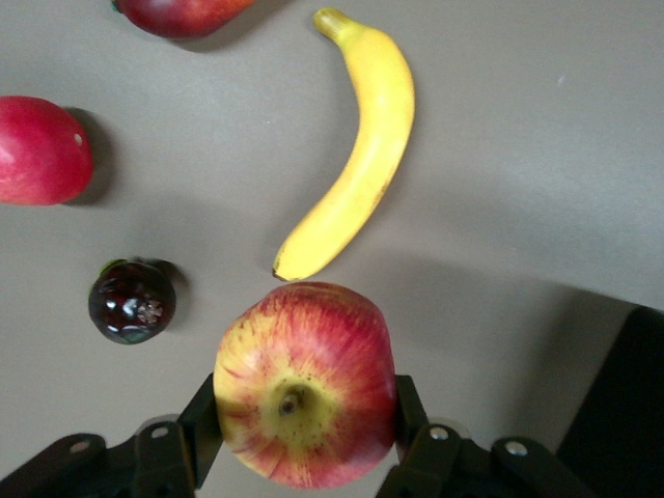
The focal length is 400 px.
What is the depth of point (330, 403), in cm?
12.9
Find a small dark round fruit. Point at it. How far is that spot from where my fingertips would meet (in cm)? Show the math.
Where the fingertips would meet: at (310, 405), depth ≈ 16.4 cm
Small dark round fruit: at (133, 301), depth ≈ 28.6 cm
Ahead = object depth - fingertip depth = 28.6 - 16.4 = 12.2 cm
Right of the fingertips ≈ -13.4 cm
Down from the fingertips ≈ -2.8 cm
Straight-line distance = sqrt(ahead^2 + right^2 + down^2) = sqrt(12.2^2 + (-13.4)^2 + (-2.8)^2) = 18.3 cm
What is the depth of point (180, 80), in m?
0.295
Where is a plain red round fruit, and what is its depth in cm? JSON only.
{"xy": [36, 151], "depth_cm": 25.3}
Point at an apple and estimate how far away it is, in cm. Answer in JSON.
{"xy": [301, 385], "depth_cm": 13.1}
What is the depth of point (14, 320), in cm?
35.1
